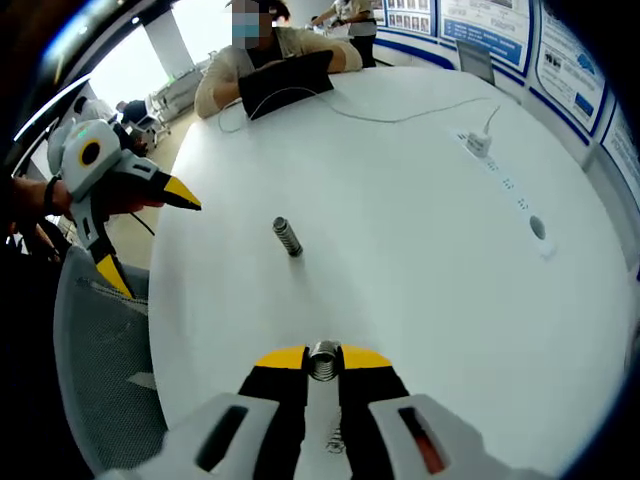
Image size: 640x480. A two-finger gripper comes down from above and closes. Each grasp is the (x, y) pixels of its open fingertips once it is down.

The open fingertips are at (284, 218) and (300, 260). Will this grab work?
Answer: Yes

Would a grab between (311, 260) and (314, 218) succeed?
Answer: No

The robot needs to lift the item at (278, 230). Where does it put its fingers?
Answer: [[273, 249], [305, 230]]

